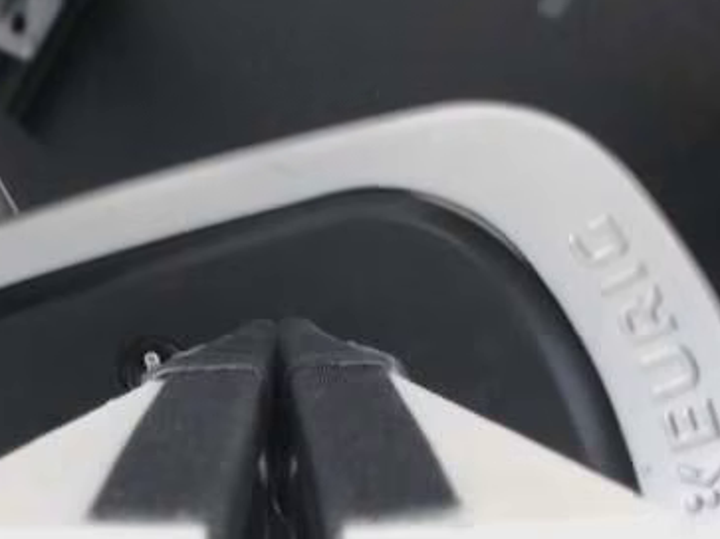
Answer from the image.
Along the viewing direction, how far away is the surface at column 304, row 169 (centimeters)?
17.8 centimeters
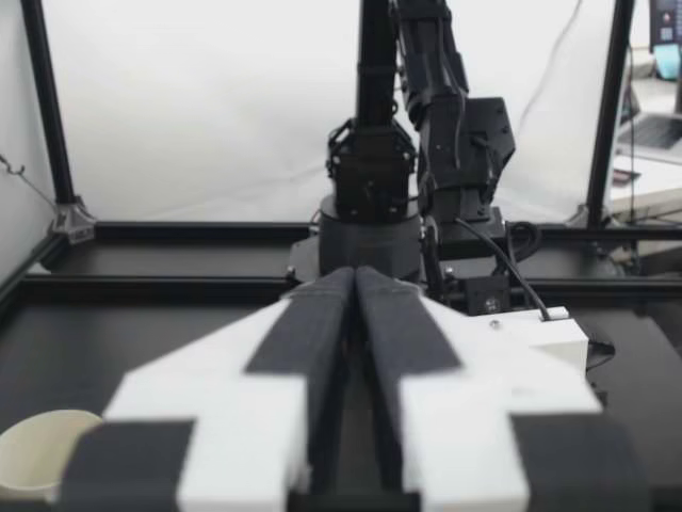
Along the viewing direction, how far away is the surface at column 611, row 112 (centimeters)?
85.5 centimeters
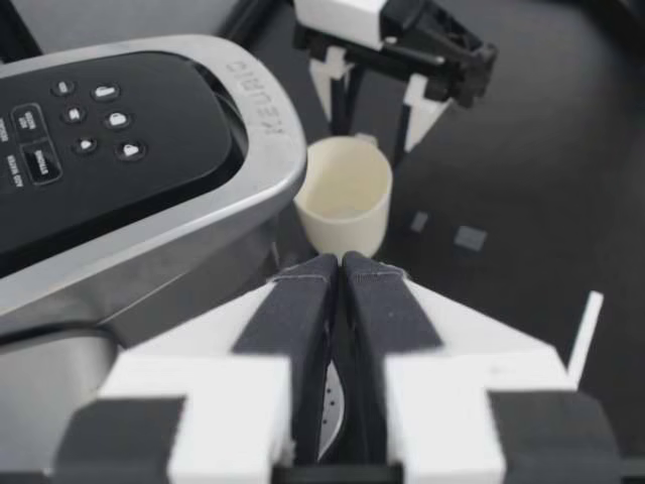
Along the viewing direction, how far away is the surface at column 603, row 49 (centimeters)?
60.2 centimeters
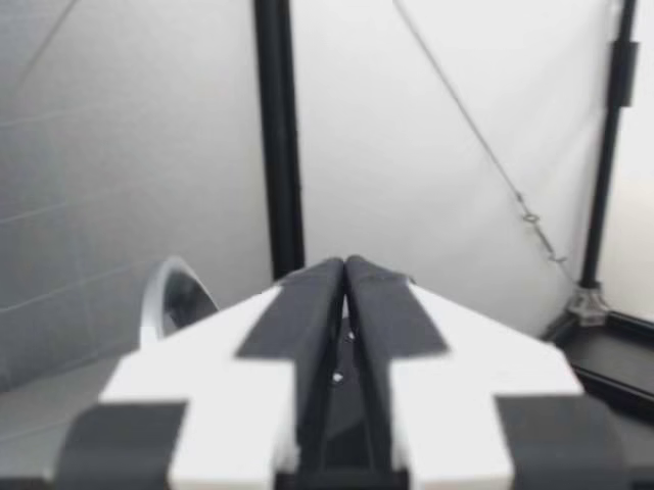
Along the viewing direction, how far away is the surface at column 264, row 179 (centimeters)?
44.9 centimeters
